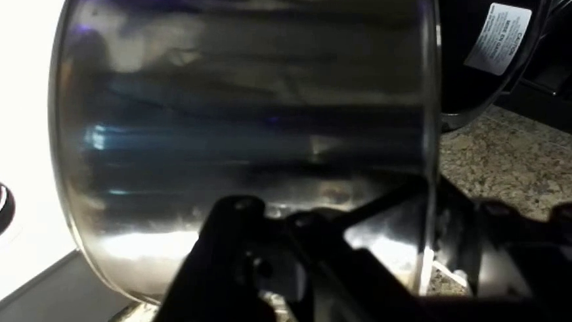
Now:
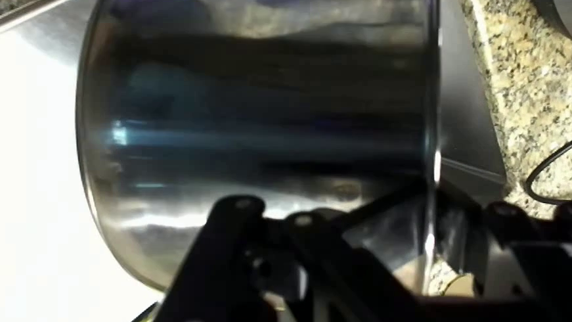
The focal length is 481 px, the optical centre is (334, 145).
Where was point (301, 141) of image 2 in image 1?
moved
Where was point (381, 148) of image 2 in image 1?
moved
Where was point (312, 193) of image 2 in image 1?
moved
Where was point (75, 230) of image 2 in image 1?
out of view
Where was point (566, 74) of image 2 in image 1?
hidden
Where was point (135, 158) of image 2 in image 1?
moved
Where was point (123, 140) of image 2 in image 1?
moved
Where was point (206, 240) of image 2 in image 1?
on the gripper
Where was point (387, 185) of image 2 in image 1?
moved
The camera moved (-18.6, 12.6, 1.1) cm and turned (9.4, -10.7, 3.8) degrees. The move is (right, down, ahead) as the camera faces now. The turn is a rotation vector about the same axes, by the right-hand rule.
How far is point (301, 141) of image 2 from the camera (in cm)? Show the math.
Match in image 1: it moved, so can't triangulate
Depth: about 14.1 cm
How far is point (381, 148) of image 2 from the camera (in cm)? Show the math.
Match in image 1: it moved, so can't triangulate
Depth: about 13.9 cm
